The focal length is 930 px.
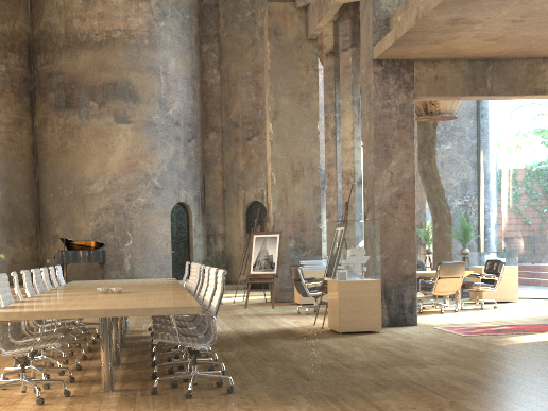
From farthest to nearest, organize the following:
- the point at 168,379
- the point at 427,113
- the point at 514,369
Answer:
the point at 427,113 > the point at 514,369 > the point at 168,379

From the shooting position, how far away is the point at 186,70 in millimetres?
27815

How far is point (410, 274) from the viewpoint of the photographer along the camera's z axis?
538 inches

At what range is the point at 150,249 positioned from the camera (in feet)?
87.3

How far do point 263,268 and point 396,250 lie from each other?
17.9 feet

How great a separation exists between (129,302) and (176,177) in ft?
64.0

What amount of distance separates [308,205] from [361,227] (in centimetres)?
3350

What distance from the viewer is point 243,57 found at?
28.0 m

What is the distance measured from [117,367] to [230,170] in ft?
62.6

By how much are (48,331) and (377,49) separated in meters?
6.73

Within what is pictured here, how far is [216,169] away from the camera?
28.8m

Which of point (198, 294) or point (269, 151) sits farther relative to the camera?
point (269, 151)

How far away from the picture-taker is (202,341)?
7668mm

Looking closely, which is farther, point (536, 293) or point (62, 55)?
point (536, 293)

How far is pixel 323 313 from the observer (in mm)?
16645

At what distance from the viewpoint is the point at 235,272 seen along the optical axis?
92.3 ft

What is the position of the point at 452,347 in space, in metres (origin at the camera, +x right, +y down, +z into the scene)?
(2.05, 1.63, 10.63)

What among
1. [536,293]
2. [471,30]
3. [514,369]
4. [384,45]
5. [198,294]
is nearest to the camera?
[514,369]

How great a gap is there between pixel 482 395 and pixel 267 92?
1435 centimetres

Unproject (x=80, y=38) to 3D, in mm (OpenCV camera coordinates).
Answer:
(-5438, -4626, 26703)

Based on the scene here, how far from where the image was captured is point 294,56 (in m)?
20.7

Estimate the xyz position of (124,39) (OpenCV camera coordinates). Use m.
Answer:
(-4.18, -4.59, 26.69)

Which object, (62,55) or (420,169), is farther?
(62,55)
